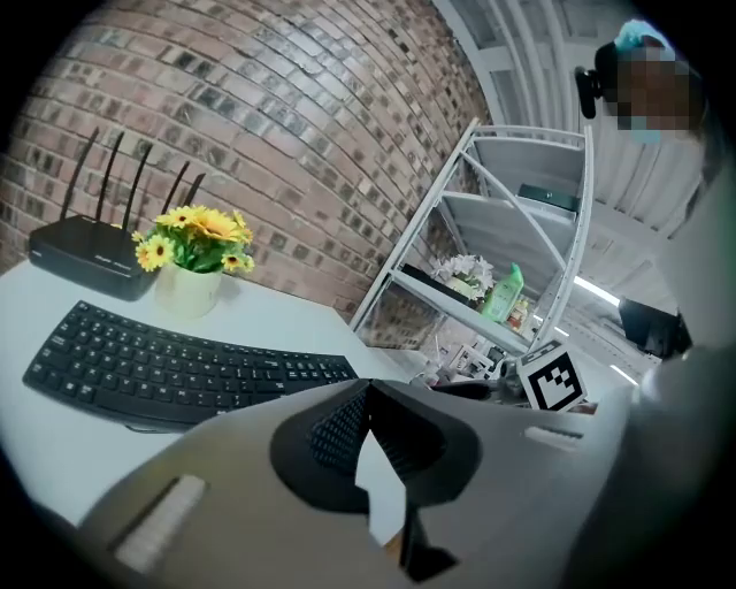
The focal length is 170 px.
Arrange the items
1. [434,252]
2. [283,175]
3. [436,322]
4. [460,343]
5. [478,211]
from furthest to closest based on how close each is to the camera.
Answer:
[460,343] > [436,322] > [434,252] > [478,211] > [283,175]

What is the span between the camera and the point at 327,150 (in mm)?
418

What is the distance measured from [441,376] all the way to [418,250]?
0.729 m

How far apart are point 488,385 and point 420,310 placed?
97.1 cm

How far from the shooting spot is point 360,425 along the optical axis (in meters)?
0.090

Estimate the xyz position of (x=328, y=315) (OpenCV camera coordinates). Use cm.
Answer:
(-12.9, 7.9, 59.0)

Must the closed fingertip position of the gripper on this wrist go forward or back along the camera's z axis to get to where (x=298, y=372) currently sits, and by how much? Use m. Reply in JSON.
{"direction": "forward", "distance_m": 0.125}

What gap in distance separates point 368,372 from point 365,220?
19.72 inches

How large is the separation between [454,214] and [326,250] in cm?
67.0

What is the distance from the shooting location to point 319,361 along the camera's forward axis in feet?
0.944

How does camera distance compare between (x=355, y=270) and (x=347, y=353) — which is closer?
(x=347, y=353)

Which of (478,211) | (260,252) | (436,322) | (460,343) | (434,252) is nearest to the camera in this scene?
(260,252)

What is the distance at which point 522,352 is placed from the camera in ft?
1.103

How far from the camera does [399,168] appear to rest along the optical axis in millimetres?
579

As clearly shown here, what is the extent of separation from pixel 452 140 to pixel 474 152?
165mm

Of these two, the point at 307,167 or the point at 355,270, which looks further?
the point at 355,270

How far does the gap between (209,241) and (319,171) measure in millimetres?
371

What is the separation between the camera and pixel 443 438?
4.7 cm

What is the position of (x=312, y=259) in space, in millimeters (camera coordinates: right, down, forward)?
(-177, -111, 556)

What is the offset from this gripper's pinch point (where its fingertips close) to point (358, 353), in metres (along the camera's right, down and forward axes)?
(-0.028, 0.112, 0.347)

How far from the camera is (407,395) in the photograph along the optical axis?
0.081 m

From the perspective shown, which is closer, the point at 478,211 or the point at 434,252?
the point at 478,211

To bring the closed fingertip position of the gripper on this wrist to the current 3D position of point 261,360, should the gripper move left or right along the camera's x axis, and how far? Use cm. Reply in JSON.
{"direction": "left", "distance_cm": 15.1}

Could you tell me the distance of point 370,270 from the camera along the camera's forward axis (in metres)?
0.729

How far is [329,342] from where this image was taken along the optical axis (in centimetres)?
43.0

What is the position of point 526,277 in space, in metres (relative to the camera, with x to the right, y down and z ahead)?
(0.948, -0.089, 0.812)

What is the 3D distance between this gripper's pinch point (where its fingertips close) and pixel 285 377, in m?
0.167
